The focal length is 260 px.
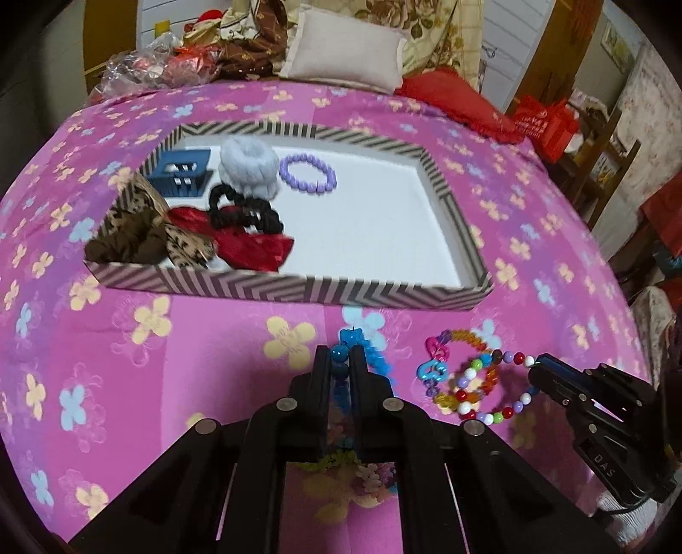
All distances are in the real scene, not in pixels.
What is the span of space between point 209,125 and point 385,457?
36.4 cm

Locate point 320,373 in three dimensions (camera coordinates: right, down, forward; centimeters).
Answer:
(-0.8, 3.5, 9.9)

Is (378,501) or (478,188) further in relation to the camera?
(478,188)

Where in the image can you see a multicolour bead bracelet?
[482, 383]

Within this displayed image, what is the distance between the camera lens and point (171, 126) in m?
0.310

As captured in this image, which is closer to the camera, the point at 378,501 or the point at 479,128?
the point at 378,501

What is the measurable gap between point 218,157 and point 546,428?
46.2 cm

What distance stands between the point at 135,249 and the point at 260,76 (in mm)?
781

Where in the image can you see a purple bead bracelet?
(308,171)

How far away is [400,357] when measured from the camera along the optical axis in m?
0.183

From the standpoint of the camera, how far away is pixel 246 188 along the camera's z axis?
214mm

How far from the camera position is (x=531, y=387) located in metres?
0.151

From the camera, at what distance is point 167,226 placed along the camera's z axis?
6.99 inches

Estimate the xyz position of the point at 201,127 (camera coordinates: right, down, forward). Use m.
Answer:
(-0.177, -0.202, 0.253)

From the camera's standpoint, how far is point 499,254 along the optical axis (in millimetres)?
276

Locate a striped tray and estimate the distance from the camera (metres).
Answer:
[272, 287], 0.164 metres

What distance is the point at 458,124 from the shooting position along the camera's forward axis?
1.823ft

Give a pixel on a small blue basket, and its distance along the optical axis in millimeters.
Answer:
(184, 172), 204 millimeters

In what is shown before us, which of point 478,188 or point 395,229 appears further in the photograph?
point 478,188

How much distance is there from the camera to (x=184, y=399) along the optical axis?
0.445 ft

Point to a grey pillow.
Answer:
[345,53]

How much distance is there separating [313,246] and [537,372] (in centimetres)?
20.6
